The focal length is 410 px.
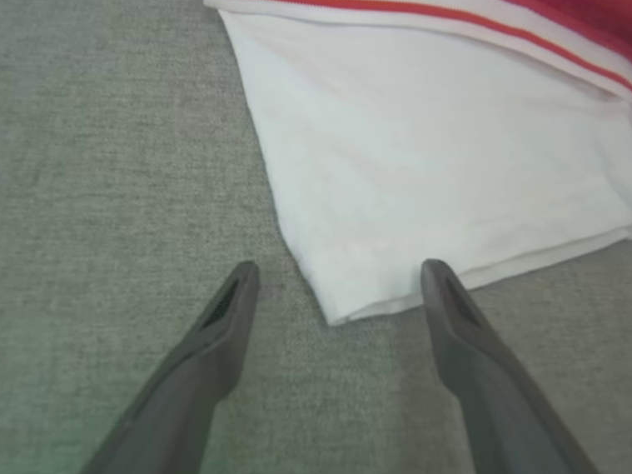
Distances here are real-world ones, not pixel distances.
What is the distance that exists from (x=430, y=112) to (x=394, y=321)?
7.5cm

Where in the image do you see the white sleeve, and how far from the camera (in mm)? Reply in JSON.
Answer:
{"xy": [451, 152], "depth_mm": 132}

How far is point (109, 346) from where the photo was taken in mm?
92

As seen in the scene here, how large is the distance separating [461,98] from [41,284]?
0.14 meters

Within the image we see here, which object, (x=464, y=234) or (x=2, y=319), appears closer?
(x=2, y=319)

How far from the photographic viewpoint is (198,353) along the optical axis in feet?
0.25

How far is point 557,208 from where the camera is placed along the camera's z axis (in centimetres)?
12.4

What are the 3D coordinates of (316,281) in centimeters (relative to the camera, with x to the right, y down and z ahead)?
(0.0, 1.2, 10.6)

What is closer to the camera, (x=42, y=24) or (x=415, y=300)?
(x=415, y=300)

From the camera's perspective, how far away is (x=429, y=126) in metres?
0.14

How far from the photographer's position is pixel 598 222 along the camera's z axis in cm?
12.2

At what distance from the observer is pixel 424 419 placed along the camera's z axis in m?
0.09

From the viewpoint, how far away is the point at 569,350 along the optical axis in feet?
0.35

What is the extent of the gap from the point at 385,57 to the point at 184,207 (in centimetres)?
8.8

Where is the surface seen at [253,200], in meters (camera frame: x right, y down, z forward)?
(-0.018, -0.010, 0.117)

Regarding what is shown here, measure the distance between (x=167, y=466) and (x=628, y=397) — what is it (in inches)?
4.60

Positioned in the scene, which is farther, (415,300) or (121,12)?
(121,12)

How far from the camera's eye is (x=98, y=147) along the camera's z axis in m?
0.12
